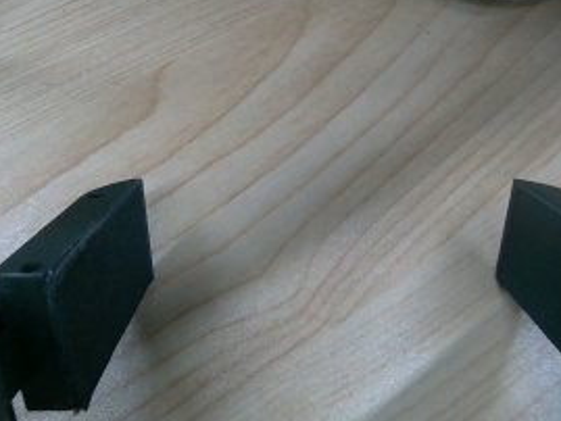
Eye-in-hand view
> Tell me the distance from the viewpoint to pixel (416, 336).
0.127 m.
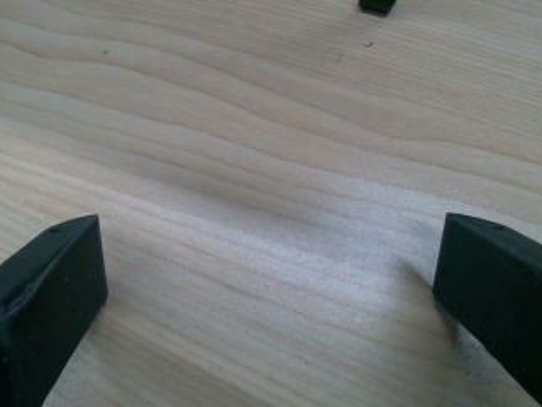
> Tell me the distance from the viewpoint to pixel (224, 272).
0.132 m.
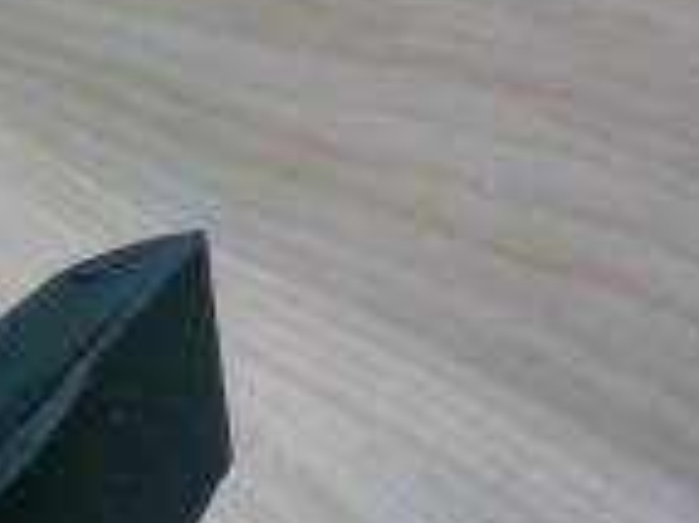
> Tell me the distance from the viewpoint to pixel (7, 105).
0.304 m.
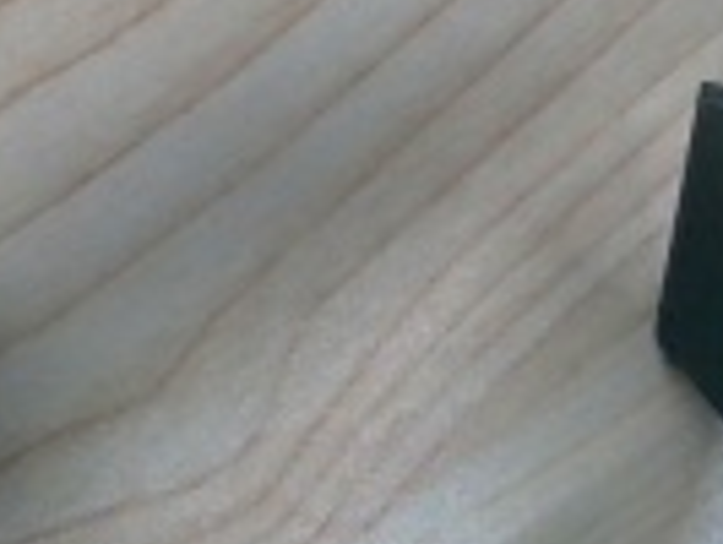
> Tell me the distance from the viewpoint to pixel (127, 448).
0.130 m.
